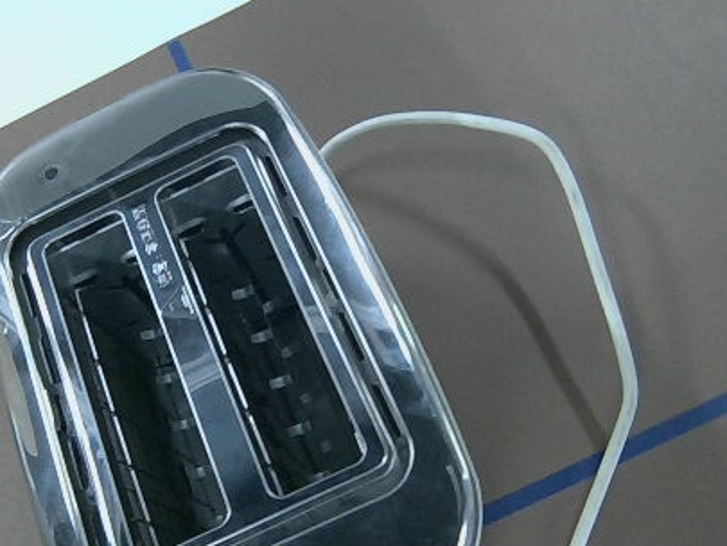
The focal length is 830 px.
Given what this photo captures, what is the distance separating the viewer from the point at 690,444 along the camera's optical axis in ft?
1.486

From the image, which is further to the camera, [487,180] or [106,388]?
[487,180]

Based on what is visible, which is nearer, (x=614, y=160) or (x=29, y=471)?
(x=29, y=471)

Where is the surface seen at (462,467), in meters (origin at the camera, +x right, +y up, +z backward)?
(0.033, -0.066, -0.283)

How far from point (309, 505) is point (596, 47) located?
40.0 centimetres

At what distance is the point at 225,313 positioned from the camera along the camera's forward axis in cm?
39.3

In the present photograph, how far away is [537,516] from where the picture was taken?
44.6 centimetres

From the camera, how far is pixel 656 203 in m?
0.514

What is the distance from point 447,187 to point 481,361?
11.8 centimetres

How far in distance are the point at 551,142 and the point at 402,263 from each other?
0.110 metres

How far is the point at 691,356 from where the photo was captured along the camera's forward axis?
472mm

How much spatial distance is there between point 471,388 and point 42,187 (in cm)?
25.9

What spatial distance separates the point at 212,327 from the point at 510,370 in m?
0.220

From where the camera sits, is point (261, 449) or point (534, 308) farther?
point (534, 308)

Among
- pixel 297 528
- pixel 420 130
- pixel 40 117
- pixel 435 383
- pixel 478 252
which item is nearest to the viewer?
pixel 297 528

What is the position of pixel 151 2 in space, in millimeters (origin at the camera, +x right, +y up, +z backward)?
(-192, 244, -760)

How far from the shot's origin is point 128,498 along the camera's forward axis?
11.92 inches

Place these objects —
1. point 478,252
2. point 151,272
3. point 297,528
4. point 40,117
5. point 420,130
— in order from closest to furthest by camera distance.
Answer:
point 297,528, point 151,272, point 478,252, point 420,130, point 40,117

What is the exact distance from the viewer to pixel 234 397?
0.304m

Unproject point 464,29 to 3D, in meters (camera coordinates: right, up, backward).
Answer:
(0.067, 0.164, -0.588)

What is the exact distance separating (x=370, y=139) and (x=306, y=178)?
0.230 m

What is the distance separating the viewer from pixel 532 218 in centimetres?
52.1

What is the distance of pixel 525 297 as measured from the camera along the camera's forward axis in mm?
500
